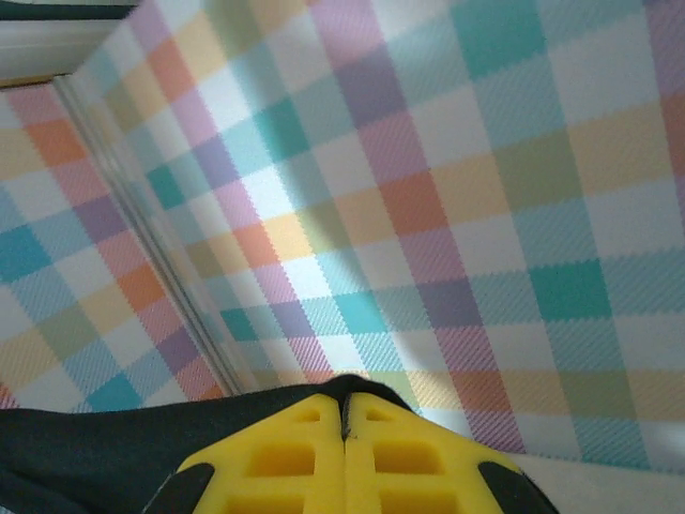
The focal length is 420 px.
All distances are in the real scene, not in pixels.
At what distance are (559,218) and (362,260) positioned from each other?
0.31 meters

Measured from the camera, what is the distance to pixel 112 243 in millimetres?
922

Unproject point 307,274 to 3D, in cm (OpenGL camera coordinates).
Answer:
(-5.6, -3.0, -79.8)

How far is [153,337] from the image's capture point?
0.96 metres

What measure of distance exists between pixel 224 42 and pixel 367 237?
383 millimetres

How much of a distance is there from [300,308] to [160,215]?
0.39 m

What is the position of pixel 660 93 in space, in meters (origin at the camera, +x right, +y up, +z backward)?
(0.333, 0.170, -0.429)

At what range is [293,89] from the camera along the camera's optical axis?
0.64 metres

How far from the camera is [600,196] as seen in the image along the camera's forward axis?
1.633 ft

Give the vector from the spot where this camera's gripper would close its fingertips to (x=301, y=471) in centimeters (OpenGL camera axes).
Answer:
(-0.8, -0.2, 2.0)

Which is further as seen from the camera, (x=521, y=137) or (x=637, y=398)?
(x=637, y=398)

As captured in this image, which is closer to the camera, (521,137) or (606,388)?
(521,137)

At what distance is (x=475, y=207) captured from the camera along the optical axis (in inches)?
22.79

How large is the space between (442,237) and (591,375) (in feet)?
0.96

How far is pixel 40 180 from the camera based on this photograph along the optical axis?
32.59 inches

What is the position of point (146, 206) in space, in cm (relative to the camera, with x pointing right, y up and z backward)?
(-43.4, 11.9, -95.0)

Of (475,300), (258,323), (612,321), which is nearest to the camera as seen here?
(612,321)

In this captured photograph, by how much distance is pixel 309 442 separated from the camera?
0.07m

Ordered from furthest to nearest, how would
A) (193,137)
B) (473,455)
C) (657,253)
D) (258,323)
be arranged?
(258,323)
(193,137)
(657,253)
(473,455)

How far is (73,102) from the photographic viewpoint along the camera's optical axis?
876 millimetres

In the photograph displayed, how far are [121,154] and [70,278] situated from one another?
0.28 metres

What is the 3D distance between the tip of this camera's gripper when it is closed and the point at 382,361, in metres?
0.73

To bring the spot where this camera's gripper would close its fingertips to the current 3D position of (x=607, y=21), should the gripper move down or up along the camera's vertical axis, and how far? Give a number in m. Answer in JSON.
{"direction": "up", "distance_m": 0.276}

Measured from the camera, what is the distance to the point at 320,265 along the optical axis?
0.77 m

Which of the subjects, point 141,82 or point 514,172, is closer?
point 514,172

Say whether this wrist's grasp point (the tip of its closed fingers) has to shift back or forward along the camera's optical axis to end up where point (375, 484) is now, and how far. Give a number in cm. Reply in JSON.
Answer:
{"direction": "back", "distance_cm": 3.4}

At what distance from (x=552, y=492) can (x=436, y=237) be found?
16.85 inches
